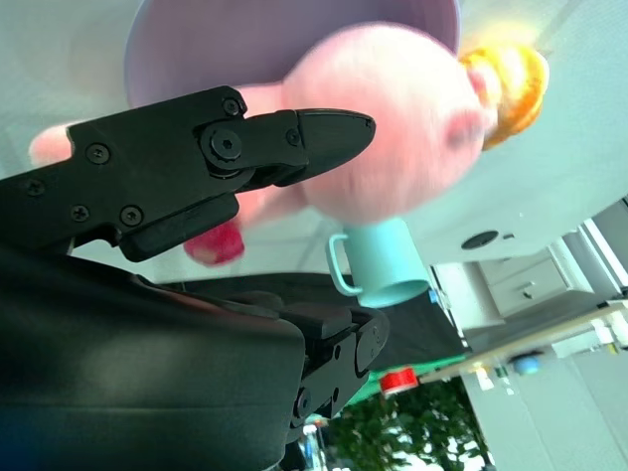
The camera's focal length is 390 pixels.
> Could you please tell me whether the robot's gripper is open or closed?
The gripper is open, with its two fingers apart.
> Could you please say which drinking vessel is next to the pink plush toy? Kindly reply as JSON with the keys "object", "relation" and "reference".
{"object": "light teal mug", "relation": "next to", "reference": "pink plush toy"}
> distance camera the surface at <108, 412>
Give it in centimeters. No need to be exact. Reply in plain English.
The surface at <108, 412> appears at a camera distance of 6 cm.
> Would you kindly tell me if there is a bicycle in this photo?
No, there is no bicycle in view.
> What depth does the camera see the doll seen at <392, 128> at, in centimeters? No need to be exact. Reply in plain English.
The camera is separated from the doll seen at <392, 128> by 17 cm.
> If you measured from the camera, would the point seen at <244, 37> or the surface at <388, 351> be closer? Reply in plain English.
Depth-wise, of the point seen at <244, 37> and the surface at <388, 351>, the nearer is the point seen at <244, 37>.
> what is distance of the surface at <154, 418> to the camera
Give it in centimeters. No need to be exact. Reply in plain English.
The surface at <154, 418> lies at roughly 6 cm from the camera.
